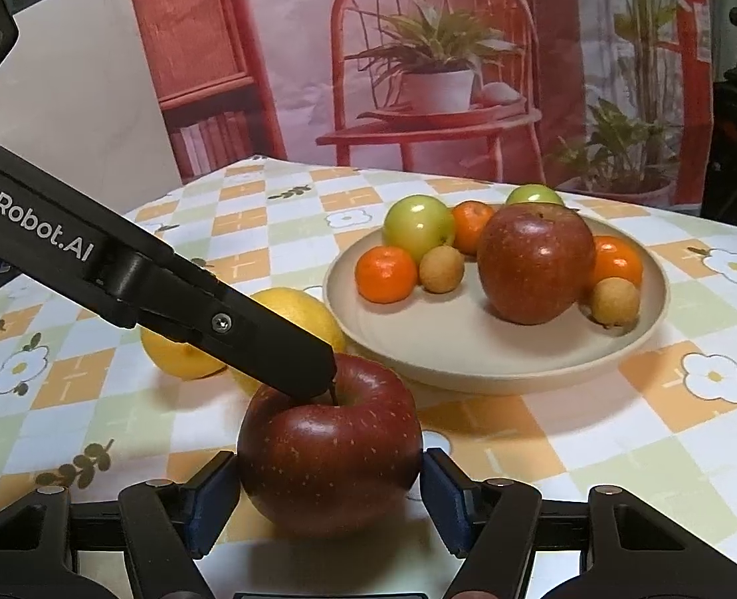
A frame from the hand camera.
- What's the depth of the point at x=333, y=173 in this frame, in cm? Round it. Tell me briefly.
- 58 cm from the camera.
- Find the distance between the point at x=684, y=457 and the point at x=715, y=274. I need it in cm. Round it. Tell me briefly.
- Roughly 18 cm in a straight line.
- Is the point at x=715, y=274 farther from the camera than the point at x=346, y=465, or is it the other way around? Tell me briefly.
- The point at x=715, y=274 is further away.
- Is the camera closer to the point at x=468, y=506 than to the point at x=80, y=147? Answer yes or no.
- yes
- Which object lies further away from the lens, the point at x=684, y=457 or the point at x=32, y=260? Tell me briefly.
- The point at x=684, y=457 lies farther out.
